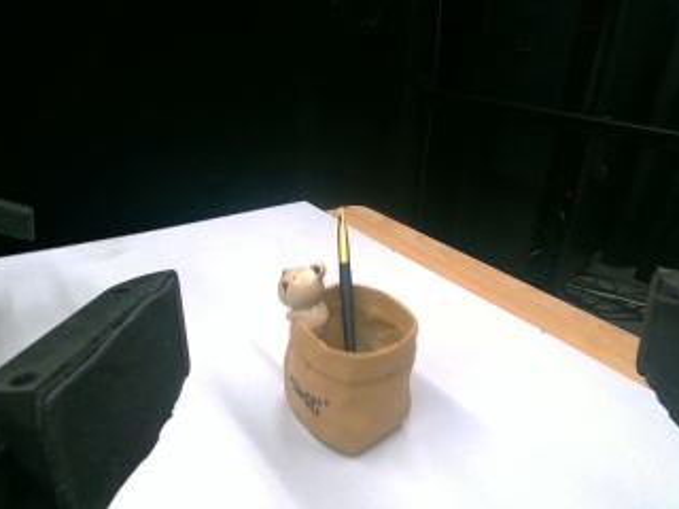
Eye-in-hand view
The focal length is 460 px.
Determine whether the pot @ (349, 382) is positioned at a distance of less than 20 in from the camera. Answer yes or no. Yes.
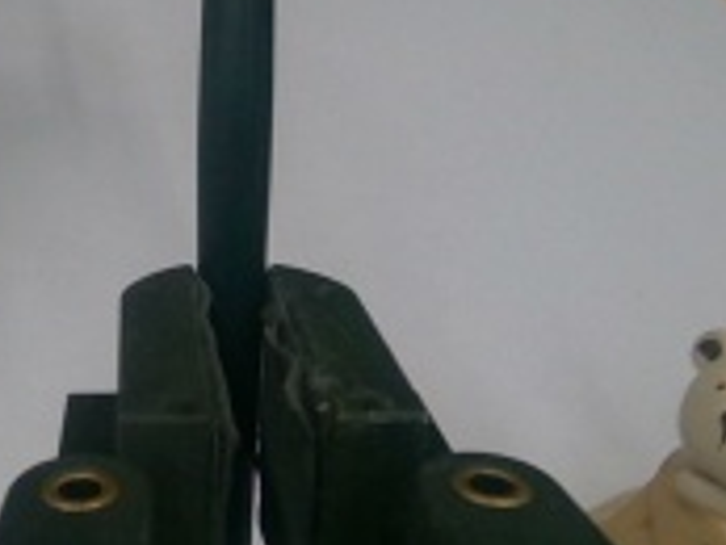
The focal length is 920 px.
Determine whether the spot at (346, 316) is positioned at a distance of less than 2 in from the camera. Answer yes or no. No.
